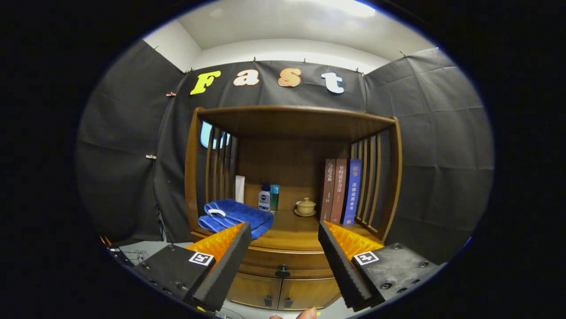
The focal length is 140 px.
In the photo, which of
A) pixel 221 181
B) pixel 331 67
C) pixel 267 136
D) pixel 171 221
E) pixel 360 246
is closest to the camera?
pixel 360 246

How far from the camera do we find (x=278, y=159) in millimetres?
653

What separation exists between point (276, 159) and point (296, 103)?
68.0 cm

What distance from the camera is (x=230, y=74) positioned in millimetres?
1058

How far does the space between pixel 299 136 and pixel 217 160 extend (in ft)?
1.092

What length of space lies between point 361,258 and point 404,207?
95.5 centimetres

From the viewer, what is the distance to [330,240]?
0.099m

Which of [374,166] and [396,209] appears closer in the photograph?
[374,166]

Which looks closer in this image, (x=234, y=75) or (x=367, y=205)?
(x=367, y=205)

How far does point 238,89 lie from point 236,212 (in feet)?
3.753

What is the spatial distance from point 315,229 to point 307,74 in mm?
1389

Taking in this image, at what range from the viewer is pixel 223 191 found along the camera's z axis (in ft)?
1.794

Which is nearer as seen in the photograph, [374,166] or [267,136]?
[374,166]

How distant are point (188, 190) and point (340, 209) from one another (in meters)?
0.489

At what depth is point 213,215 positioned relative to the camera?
36.0 centimetres

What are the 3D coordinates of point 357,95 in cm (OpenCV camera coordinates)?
(66.2, -74.0, 108.5)

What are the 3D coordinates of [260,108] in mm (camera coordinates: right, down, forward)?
(-61, -152, 314)

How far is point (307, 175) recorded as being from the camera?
643 mm

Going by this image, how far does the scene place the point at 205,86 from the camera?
1.028 meters

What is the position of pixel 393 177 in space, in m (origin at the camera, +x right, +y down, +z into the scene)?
(0.276, 0.034, 0.299)

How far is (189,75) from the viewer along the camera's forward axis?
3.392ft

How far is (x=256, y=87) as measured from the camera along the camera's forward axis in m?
1.052

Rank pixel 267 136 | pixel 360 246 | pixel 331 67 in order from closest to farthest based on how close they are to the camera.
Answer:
pixel 360 246, pixel 267 136, pixel 331 67
